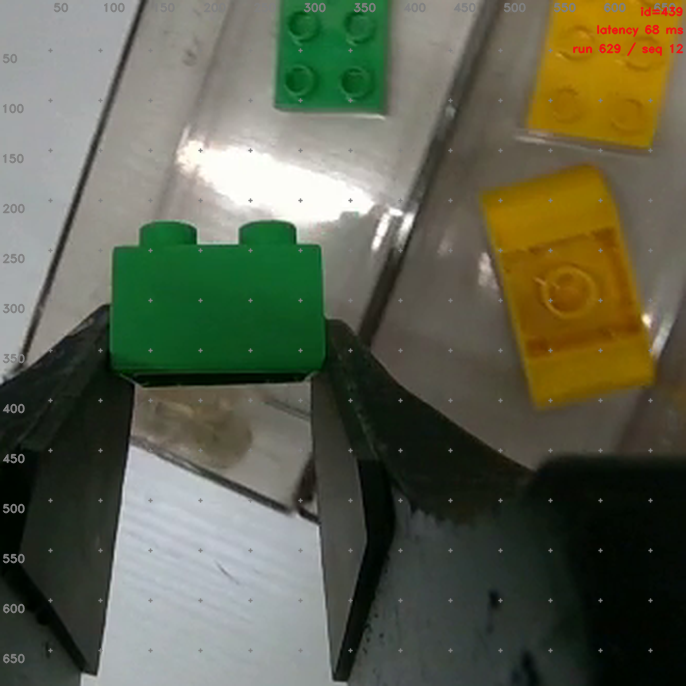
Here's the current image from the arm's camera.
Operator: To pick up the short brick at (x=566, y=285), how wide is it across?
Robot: 3.4 centimetres.
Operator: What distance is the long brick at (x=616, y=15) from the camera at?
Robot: 20.8 centimetres.
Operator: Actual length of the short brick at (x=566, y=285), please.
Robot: 6.1 centimetres.
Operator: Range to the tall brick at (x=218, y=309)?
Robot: 12.1 centimetres.
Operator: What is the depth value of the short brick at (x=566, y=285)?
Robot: 21.3 centimetres.
